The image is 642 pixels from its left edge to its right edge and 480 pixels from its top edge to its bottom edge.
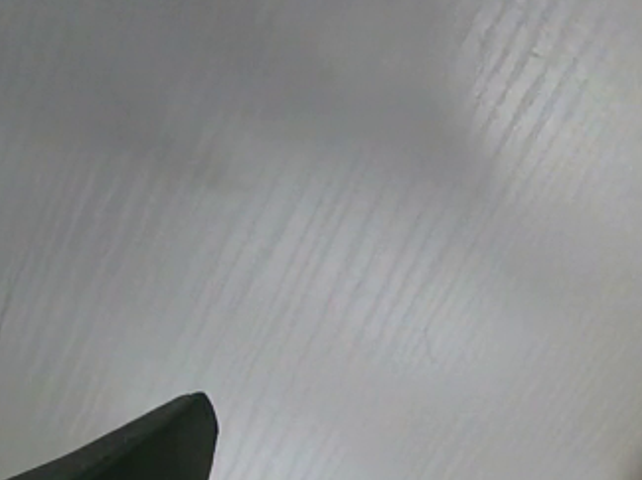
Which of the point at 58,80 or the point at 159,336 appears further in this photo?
the point at 159,336

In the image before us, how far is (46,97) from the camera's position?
19.0 centimetres

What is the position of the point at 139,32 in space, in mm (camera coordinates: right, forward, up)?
(-39, 185, 45)

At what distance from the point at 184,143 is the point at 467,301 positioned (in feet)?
0.276

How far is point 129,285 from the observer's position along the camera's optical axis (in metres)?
0.210

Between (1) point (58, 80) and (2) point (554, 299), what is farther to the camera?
(2) point (554, 299)

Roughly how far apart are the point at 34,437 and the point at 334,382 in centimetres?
8.5

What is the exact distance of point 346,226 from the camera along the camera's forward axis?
205mm

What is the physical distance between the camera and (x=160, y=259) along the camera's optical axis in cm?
20.8

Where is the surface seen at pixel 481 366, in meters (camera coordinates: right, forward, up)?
(0.046, 0.224, -0.037)

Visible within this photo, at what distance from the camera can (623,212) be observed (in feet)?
0.672

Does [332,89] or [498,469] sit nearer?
[332,89]

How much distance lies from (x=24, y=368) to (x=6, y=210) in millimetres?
45

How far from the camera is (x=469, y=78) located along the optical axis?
0.190 metres

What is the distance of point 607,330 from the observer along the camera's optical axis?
0.723 ft

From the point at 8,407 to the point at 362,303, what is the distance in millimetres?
101

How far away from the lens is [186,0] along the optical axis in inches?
7.16

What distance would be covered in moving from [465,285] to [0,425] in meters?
0.134

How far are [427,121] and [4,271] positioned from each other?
0.365 ft

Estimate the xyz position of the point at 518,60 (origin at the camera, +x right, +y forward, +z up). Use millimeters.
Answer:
(47, 188, 43)

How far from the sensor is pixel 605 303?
0.710 feet
